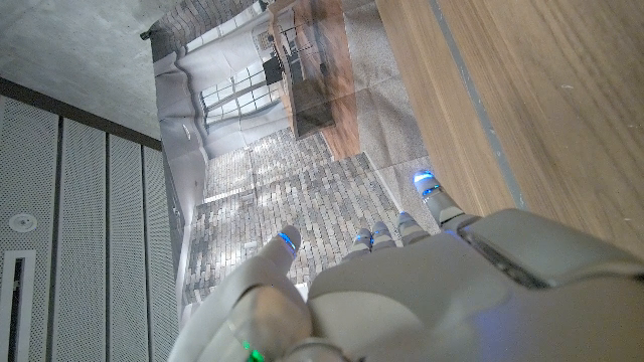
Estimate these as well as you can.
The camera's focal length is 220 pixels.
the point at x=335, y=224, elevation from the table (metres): 0.26
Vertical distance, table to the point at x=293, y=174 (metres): 0.34
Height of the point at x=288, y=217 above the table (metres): 0.38
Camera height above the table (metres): 0.13
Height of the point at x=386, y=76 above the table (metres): 0.03
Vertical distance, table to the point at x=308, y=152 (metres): 0.28
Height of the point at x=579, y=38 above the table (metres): 0.00
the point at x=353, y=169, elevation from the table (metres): 0.17
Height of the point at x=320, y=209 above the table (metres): 0.29
